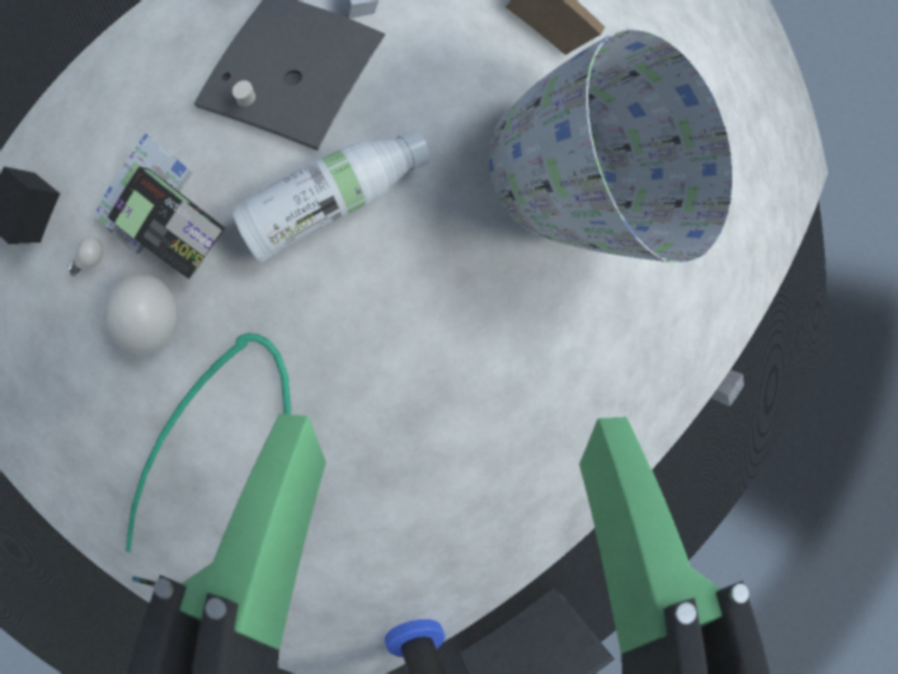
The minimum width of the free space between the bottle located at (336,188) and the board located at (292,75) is 15 mm.
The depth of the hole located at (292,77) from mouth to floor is 6 mm.
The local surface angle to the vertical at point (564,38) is 0 deg.
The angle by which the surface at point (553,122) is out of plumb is 1 deg.
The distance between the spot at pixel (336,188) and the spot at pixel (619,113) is 275 mm.
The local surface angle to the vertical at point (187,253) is 78 deg.
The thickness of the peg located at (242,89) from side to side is 15 mm.
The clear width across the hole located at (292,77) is 15 mm.
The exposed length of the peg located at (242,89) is 19 mm.
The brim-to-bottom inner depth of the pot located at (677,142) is 140 mm.
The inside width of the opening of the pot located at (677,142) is 166 mm.
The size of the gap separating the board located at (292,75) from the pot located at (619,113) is 125 mm.
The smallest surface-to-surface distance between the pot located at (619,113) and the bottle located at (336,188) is 59 mm.
